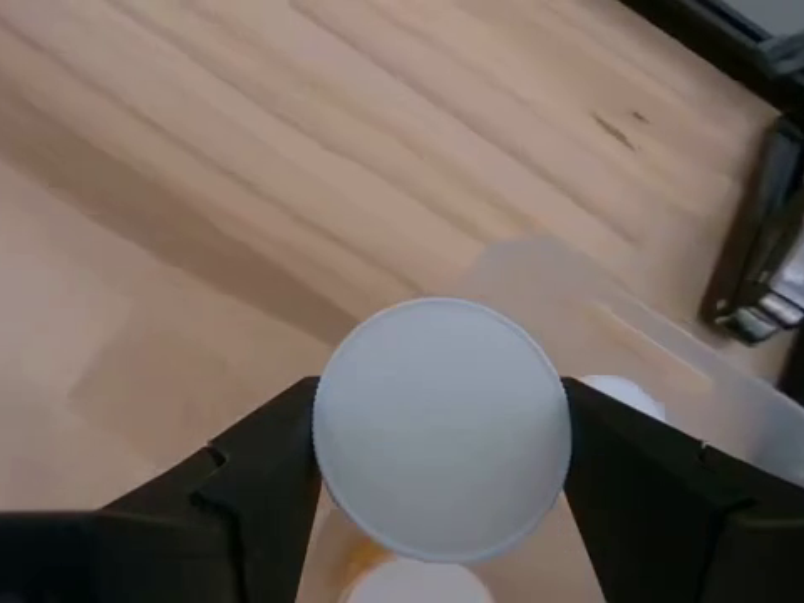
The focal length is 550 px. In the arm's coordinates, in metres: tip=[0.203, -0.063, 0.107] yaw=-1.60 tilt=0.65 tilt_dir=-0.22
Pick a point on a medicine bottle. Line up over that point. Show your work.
Medicine bottle: at (441, 429)
Where the gripper would land: (445, 399)
Gap right in the picture ≈ -0.005 m
Gap up in the picture ≈ -0.007 m
Picture right, in the arm's axes = (cos(yaw), sin(yaw)) = (cos(-1.60), sin(-1.60)) = (-0.029, -1.000)
Picture up, in the arm's axes = (-sin(yaw), cos(yaw)) = (1.000, -0.029)
Move = gap right × picture right + gap up × picture up = -0.005 × (-0.029, -1.000) + (-0.007) × (1.000, -0.029) = (-0.007, 0.005) m
New position = tip + move = (0.203, -0.063) + (-0.007, 0.005) = (0.196, -0.058) m
Length of the move = √((-0.007)² + 0.005²) = 0.009 m
Lined up to begin with (within 0.02 m)? 0.009 < 0.02, so yes
